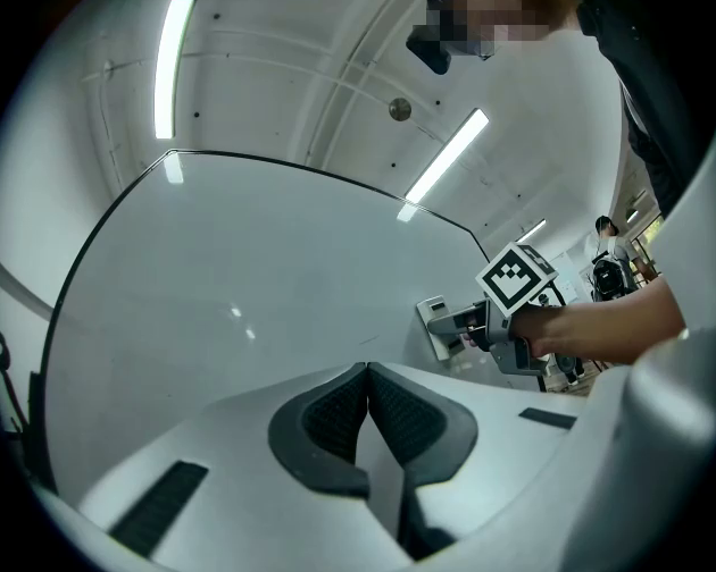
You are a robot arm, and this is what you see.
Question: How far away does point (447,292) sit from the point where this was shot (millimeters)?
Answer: 389 mm

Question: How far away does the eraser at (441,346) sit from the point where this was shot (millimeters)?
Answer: 256 mm

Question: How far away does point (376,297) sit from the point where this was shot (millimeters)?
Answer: 295 mm

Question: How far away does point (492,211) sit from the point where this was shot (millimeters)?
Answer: 2909 mm

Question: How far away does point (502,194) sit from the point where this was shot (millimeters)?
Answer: 2460 mm

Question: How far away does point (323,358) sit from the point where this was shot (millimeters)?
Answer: 213 mm

